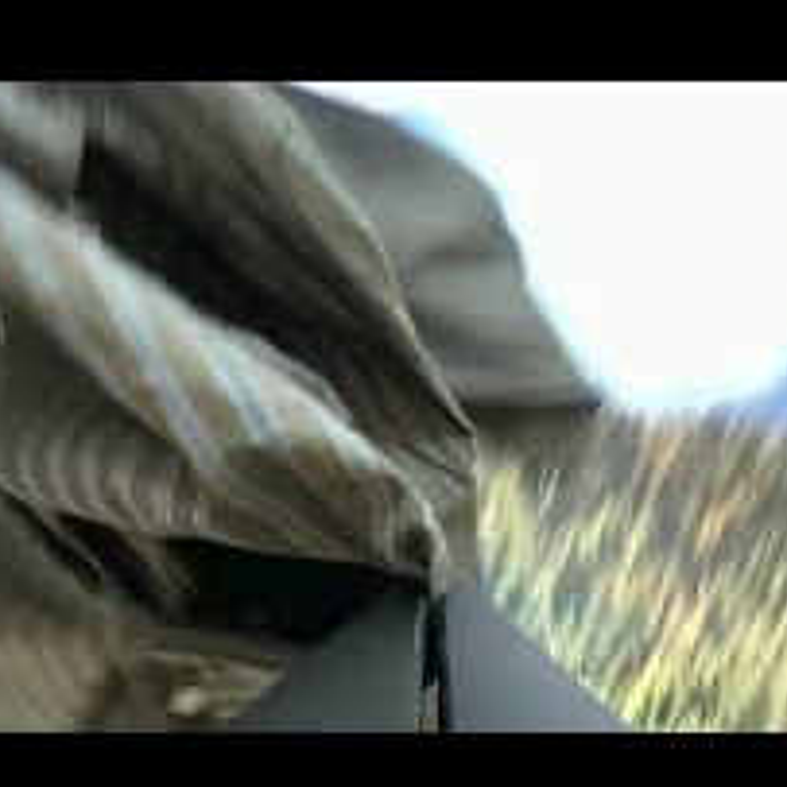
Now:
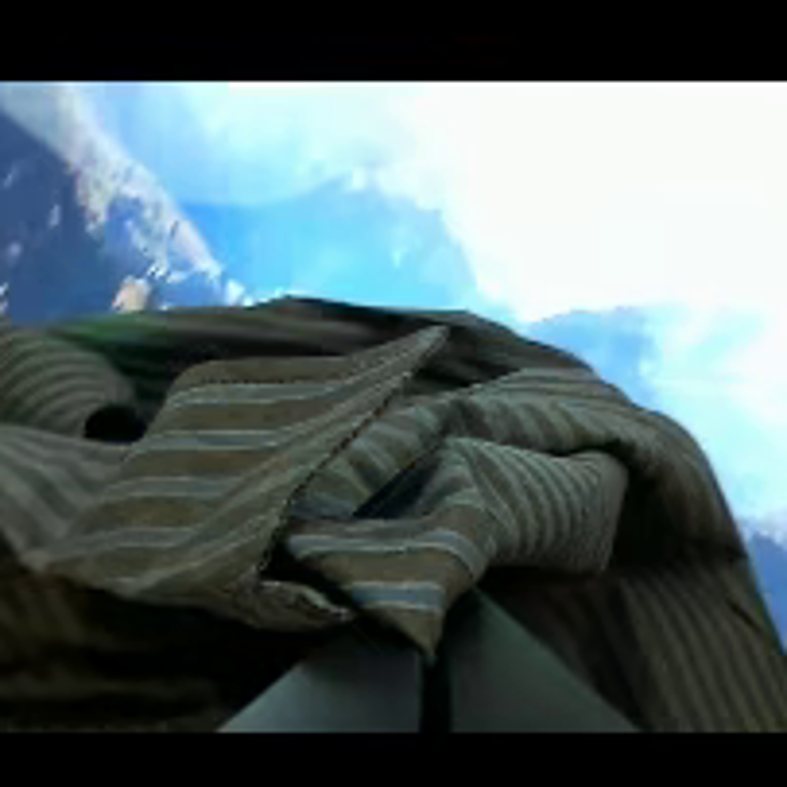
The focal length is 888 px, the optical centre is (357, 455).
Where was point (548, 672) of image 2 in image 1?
on the gripper
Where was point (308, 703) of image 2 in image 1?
on the gripper
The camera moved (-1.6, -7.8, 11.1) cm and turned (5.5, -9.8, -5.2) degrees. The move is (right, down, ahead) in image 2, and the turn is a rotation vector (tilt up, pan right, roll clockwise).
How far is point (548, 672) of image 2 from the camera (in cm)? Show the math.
In image 1: it moves with the camera, so can't triangulate
Depth ≈ 11.8 cm
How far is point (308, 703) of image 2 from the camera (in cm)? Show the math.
In image 1: it moves with the camera, so can't triangulate
Depth ≈ 10.8 cm
